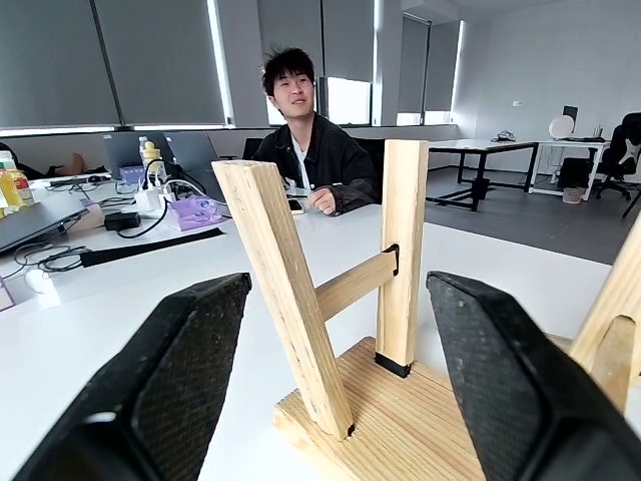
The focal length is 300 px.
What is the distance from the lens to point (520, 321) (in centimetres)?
6.3

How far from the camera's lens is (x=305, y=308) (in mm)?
182

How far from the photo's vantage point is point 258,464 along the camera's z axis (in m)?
0.238

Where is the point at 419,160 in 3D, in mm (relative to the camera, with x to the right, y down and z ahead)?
(70, -78, 238)

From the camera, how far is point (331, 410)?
214 millimetres

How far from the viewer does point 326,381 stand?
207 mm

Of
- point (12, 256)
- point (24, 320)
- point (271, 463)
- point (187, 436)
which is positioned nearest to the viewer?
point (187, 436)

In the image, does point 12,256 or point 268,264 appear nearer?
point 268,264

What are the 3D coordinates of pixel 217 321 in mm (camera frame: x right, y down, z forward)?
(-29, 16, 78)

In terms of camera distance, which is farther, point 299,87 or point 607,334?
point 299,87

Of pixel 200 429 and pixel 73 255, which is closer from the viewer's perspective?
pixel 200 429

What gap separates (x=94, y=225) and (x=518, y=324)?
1.008m

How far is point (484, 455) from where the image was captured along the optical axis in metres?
0.066

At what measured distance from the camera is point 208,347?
0.236 feet

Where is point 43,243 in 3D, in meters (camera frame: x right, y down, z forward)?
(-0.689, -0.041, 0.729)

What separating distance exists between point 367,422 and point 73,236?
875mm

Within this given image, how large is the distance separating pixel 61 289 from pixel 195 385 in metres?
0.646

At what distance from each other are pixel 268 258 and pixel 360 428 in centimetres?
16.0

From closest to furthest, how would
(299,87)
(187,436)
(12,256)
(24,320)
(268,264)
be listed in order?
(187,436) → (268,264) → (24,320) → (12,256) → (299,87)

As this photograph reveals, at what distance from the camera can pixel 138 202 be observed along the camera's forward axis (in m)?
0.892

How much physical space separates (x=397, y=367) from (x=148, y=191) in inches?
34.79

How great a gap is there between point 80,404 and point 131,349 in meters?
0.011

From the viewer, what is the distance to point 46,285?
545 millimetres
